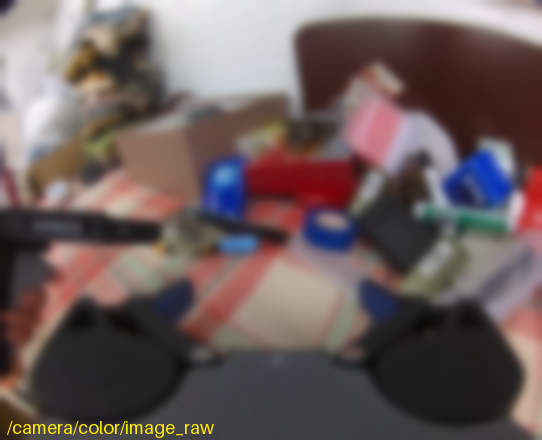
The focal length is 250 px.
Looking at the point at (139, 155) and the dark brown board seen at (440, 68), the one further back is the point at (139, 155).
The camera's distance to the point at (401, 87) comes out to 31.4 cm.
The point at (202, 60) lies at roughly 53.0 cm from the camera.
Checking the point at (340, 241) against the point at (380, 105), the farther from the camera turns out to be the point at (380, 105).
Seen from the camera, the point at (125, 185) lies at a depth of 50.9 cm.
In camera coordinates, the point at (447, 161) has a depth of 26.2 cm.
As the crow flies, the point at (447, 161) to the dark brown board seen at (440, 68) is 15.1 cm.
